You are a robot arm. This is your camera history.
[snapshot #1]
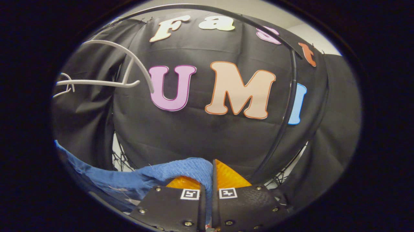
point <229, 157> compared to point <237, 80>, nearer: point <237, 80>
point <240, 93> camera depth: 48.0 centimetres
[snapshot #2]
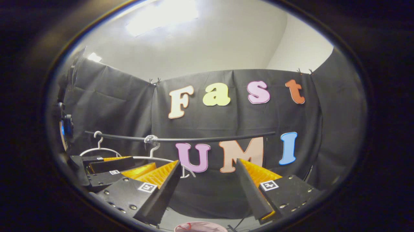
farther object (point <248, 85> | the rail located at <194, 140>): point <248, 85>
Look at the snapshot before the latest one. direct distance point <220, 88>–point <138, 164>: 93.8 centimetres
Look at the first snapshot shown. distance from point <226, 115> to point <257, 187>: 48.6 centimetres
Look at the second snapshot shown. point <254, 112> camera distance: 73.4 centimetres
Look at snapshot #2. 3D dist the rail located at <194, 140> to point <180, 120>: 55.4 centimetres
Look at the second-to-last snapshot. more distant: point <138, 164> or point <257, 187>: point <138, 164>
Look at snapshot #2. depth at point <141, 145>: 77.6 centimetres
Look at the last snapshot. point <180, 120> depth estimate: 87.4 centimetres
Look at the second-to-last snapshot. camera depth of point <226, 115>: 53.4 centimetres
